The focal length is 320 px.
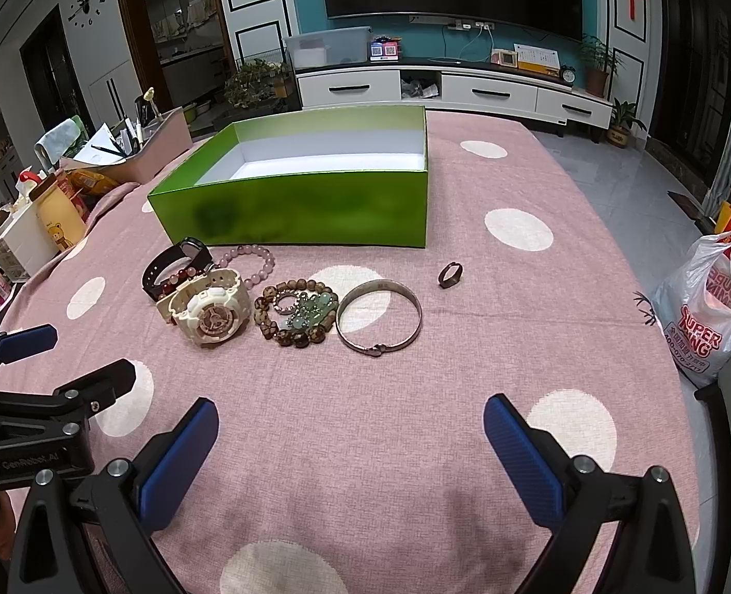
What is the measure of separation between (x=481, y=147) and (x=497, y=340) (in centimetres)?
34.7

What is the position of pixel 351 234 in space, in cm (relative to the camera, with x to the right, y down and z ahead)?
(-1.2, -5.4, 27.1)

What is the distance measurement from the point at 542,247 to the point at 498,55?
2064 millimetres

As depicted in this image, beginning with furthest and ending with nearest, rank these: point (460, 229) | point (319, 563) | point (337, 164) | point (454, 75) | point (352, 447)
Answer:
point (454, 75), point (337, 164), point (460, 229), point (352, 447), point (319, 563)

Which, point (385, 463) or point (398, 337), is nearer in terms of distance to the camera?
point (385, 463)

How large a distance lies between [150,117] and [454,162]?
0.648 meters

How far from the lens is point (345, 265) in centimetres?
26.7

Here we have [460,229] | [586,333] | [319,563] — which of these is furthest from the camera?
[460,229]

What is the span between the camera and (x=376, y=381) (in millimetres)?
194

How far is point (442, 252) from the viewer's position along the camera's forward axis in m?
0.269

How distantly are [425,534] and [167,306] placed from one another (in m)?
0.250

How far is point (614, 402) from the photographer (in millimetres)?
161

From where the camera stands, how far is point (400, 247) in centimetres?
27.6

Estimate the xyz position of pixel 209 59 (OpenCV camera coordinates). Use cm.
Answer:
(-176.2, -279.2, 258.7)

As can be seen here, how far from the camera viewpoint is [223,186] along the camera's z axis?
0.246 metres

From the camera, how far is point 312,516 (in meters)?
0.140

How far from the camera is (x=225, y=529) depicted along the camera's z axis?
132 millimetres

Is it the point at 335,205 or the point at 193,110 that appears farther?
the point at 193,110

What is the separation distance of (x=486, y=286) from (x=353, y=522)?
192mm

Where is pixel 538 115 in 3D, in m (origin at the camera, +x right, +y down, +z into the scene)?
(1.092, -1.140, 1.533)

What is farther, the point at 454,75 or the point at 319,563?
the point at 454,75

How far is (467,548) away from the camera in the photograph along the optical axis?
121 millimetres

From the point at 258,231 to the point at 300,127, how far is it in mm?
205
